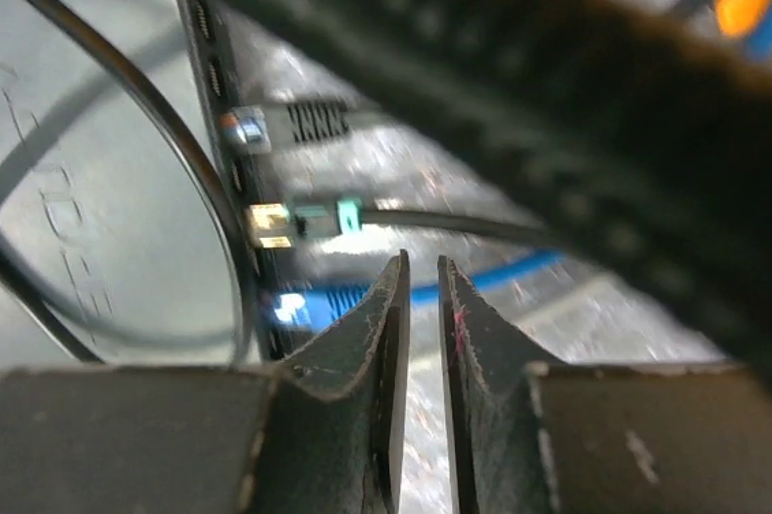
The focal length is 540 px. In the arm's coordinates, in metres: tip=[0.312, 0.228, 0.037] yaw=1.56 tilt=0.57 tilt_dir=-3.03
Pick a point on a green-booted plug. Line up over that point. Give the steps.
Green-booted plug: pixel (306, 218)
Spot straight below the gripper: (430, 234)
Error right in the image ~ -0.037 m
Error up in the image ~ 0.009 m
Image right, in the arm's axes = (cos(yaw), sin(yaw)) = (cos(1.56), sin(1.56)) = (0.011, 1.000)
Image up, in the arm's axes = (-sin(yaw), cos(yaw)) = (-1.000, 0.011)
Move = error right * image right + error up * image up = -0.037 * (0.011, 1.000) + 0.009 * (-1.000, 0.011) = (-0.009, -0.037) m
Target = tip + move = (0.312, 0.228) + (-0.009, -0.037) = (0.303, 0.191) m
Distance to move = sqrt((-0.009)**2 + (-0.037)**2) = 0.038 m
Lined up before moving (within 0.02 m)? 0.038 >= 0.02, so no
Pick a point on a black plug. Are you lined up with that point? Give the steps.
Black plug: pixel (290, 123)
Spot straight below the gripper: (430, 234)
Error right in the image ~ -0.040 m
Error up in the image ~ 0.038 m
Image right, in the arm's axes = (cos(yaw), sin(yaw)) = (cos(1.56), sin(1.56)) = (0.011, 1.000)
Image up, in the arm's axes = (-sin(yaw), cos(yaw)) = (-1.000, 0.011)
Move = error right * image right + error up * image up = -0.040 * (0.011, 1.000) + 0.038 * (-1.000, 0.011) = (-0.038, -0.040) m
Target = tip + move = (0.312, 0.228) + (-0.038, -0.040) = (0.274, 0.188) m
Distance to move = sqrt((-0.038)**2 + (-0.040)**2) = 0.055 m
Lined up (within 0.02 m)? 0.055 >= 0.02, so no
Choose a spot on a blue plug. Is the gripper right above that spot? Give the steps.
Blue plug: pixel (304, 309)
Spot straight below the gripper: (430, 234)
Error right in the image ~ -0.041 m
Error up in the image ~ -0.023 m
Image right, in the arm's axes = (cos(yaw), sin(yaw)) = (cos(1.56), sin(1.56)) = (0.011, 1.000)
Image up, in the arm's axes = (-sin(yaw), cos(yaw)) = (-1.000, 0.011)
Move = error right * image right + error up * image up = -0.041 * (0.011, 1.000) + (-0.023) * (-1.000, 0.011) = (0.023, -0.041) m
Target = tip + move = (0.312, 0.228) + (0.023, -0.041) = (0.335, 0.187) m
Distance to move = sqrt(0.023**2 + (-0.041)**2) = 0.047 m
Lined up (within 0.02 m)? 0.047 >= 0.02, so no
